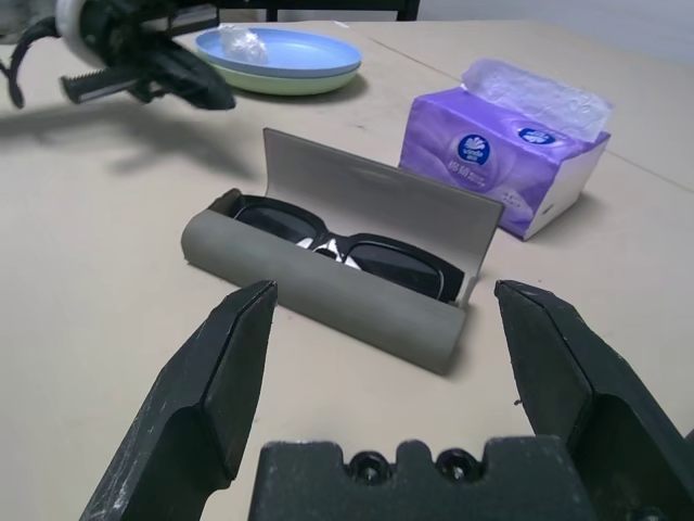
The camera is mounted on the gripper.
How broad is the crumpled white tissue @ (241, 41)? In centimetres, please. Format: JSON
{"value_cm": 3.2}
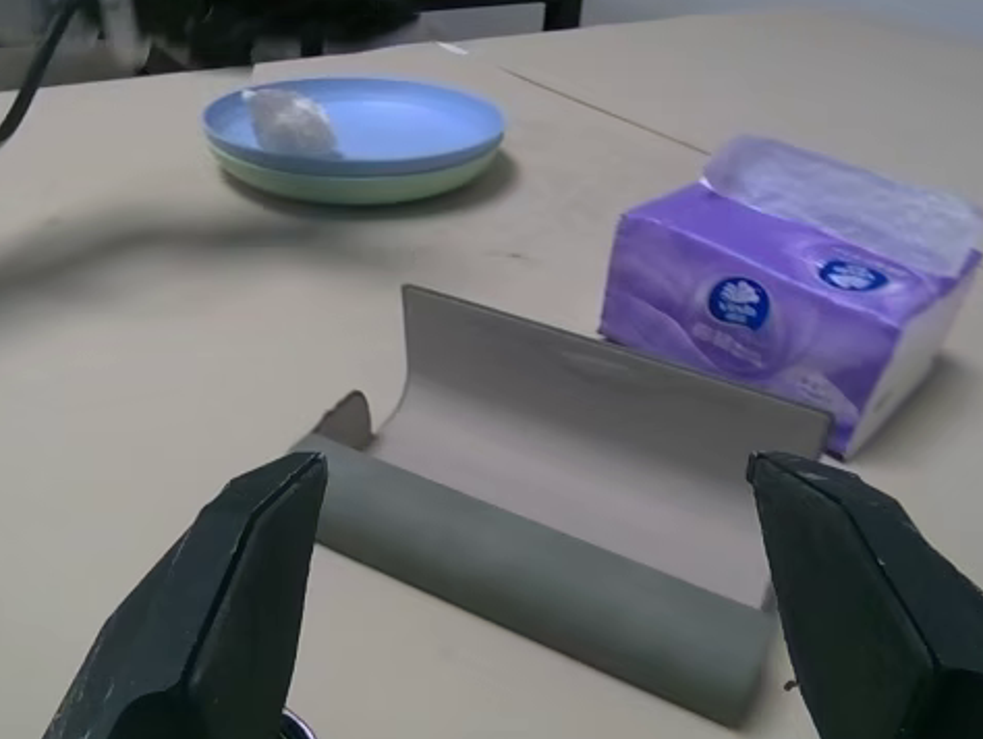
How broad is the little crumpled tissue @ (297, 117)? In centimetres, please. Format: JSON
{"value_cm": 4.5}
